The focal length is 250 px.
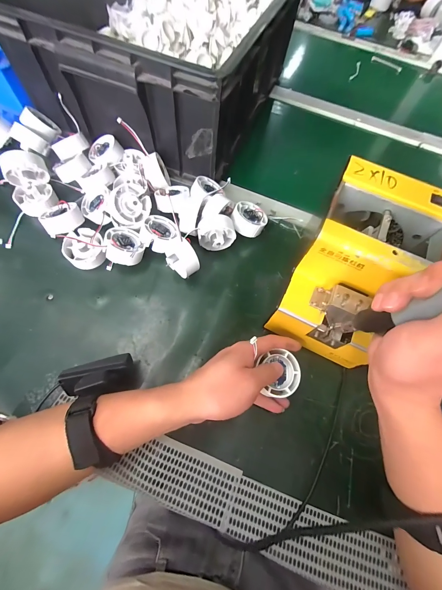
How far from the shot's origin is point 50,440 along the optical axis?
22.8cm

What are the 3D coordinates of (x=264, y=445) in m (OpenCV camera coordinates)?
(0.049, 0.172, 0.288)

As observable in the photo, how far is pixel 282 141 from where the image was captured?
1.009 meters

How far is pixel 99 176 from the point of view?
388mm

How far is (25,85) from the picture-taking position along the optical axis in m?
0.402

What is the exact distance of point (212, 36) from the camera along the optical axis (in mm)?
430

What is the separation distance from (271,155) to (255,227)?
0.825m

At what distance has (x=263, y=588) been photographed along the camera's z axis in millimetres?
343

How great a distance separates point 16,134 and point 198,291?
0.391m

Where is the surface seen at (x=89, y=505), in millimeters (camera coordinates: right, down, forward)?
(-468, 747, 891)

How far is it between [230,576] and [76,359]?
14.30 inches

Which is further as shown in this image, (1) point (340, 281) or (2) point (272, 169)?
(2) point (272, 169)

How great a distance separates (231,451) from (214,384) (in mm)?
111

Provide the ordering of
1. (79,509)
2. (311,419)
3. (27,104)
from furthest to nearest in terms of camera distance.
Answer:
(79,509), (27,104), (311,419)

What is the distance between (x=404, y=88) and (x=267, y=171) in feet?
1.582

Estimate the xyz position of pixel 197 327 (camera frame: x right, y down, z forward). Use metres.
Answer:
(-0.032, 0.043, 0.337)

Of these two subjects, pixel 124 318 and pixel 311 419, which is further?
pixel 124 318

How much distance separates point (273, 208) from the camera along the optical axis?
43.3 cm

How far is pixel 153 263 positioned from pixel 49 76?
31.4 cm

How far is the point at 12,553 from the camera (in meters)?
0.754

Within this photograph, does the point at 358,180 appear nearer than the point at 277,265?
Yes

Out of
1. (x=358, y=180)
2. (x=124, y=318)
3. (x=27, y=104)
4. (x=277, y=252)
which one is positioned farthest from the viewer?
(x=27, y=104)

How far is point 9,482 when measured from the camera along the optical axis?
0.686ft
